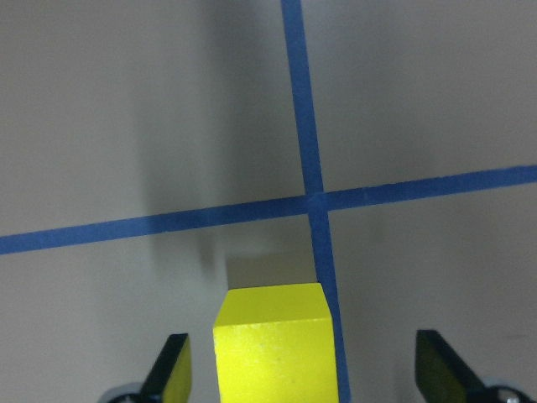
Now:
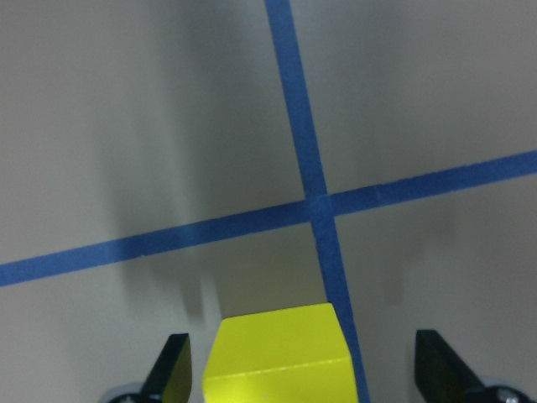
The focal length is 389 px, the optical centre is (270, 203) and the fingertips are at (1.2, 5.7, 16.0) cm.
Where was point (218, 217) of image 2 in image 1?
[232, 203]
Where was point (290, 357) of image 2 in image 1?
[283, 316]
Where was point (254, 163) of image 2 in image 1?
[265, 160]
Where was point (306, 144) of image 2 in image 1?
[309, 149]
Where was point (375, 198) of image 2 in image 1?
[363, 198]
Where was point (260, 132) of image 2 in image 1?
[271, 134]
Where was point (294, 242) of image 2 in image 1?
[293, 229]
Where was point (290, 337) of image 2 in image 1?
[285, 304]
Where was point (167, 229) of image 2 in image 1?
[190, 211]
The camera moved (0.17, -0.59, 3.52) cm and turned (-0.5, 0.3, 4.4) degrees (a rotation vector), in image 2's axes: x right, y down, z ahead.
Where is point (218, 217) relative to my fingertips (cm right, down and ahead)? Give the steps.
Match in image 1: (232, 203)
Lens distortion: small
Corrected for the turn = (232, 203) rotated by (0.5, -0.3, -4.4) degrees = (230, 203)
Parallax in y = 203 - 217 = -14 px
Pixels from centre = 203 - 203 = 0 px
Depth = (focal length · move down - pixels from centre · move ahead) / parallax = (389 · (-0.59) - 0 · 3.52) / (-14) = (-229.51 - 0) / (-14) = -229.51 / (-14) = 16.4 cm
Right of the camera = (x - centre x) · depth / focal length = (218 - 270) · 16.4 / 389 = -2.2 cm
Down from the camera = (y - centre y) · depth / focal length = (217 - 203) · 16.4 / 389 = 0.6 cm
From the fingertips = (right, down, depth) - fingertips = (-2.2, 0.6, 16.4) - (1.2, 5.7, 16.0) = (-3.4, -5.1, 0.4) cm
Between the fingers? no
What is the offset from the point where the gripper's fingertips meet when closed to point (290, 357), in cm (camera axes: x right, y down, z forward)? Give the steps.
Match in image 1: (283, 316)
Lens distortion: small
Corrected for the turn = (283, 316) rotated by (0.5, -0.3, -4.4) degrees = (289, 311)
Parallax in y = 311 - 357 = -46 px
Pixels from centre = 311 - 203 = 108 px
Depth = (focal length · move down - pixels from centre · move ahead) / parallax = (389 · (-0.59) - 108 · 3.52) / (-46) = (-229.51 - 380.16) / (-46) = -609.67 / (-46) = 13.3 cm
Right of the camera = (x - centre x) · depth / focal length = (290 - 270) · 13.3 / 389 = 0.7 cm
Down from the camera = (y - centre y) · depth / focal length = (357 - 203) · 13.3 / 389 = 5.3 cm
From the fingertips = (right, down, depth) - fingertips = (0.7, 5.3, 13.3) - (1.2, 5.7, 16.0) = (-0.5, -0.4, -2.7) cm
Between the fingers? maybe
